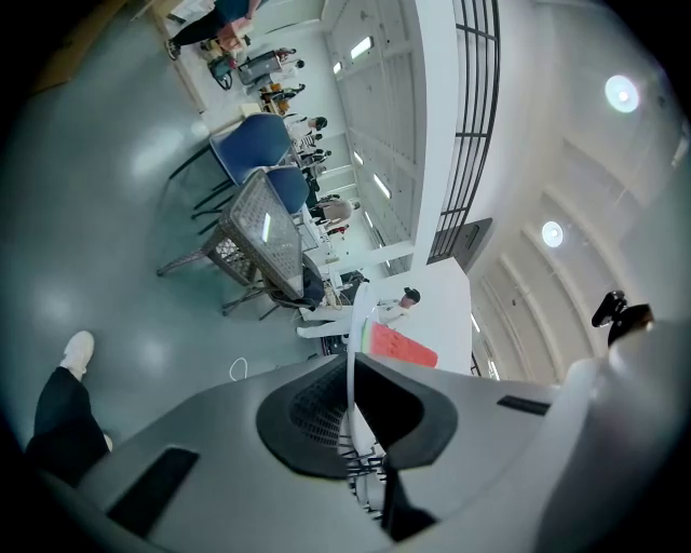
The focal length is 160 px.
**Question:** How far away does the surface at column 255, row 326 sit from the point where this was shot in cm? Round it. Write numbers in words.
**Answer:** one hundred thirty-one centimetres

**Question:** I need to know which is nearer the camera, the surface at column 294, row 149 or the surface at column 220, row 366.
**Answer:** the surface at column 220, row 366

**Question:** What's the distance to the surface at column 324, row 267 from the camera position in cm? Round it. Write numbers in words.
**Answer:** three hundred thirty-six centimetres

**Question:** How far does the camera sit from the surface at column 222, row 245 in cm? Round it. Write numbers in words.
**Answer:** eighty centimetres

**Question:** For the surface at column 492, row 308 and the surface at column 317, row 125, whose distance to the camera is larger?
**Answer:** the surface at column 492, row 308

**Question:** What distance separates the surface at column 324, row 267 from the surface at column 255, row 326 in cm? Round it. Write numbers in words.
**Answer:** two hundred seventeen centimetres

